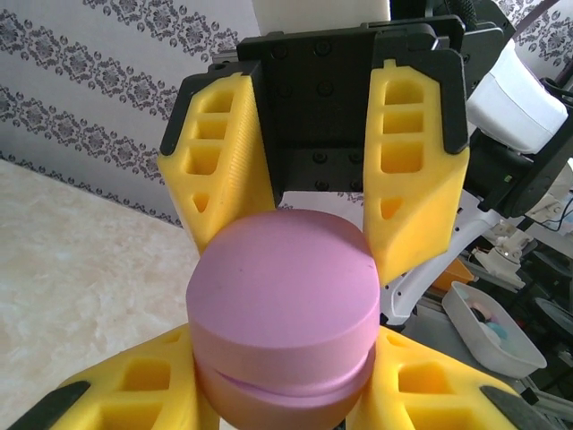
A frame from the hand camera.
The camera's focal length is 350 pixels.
Depth of the surface at (362,94) from the viewer? Answer in a sentence.

It's 5.3 inches away.

I'm trying to tell which is farther from the camera, the surface at (406,107) or the surface at (177,86). Tell me briefly.

The surface at (177,86), by depth.

How far away does the surface at (156,47) sit from the point where this was shot? Tell me briefly.

About 24.8 inches.

Is the surface at (72,43) farther from the camera than the surface at (418,64), or is it the other way around? Tell me briefly.

Probably the surface at (72,43).

the depth at the surface at (517,150)? Tell me briefly.

Looks like 14.5 inches.

How far is the surface at (406,107) from the surface at (418,64)? Tell me briefly.

0.7 inches

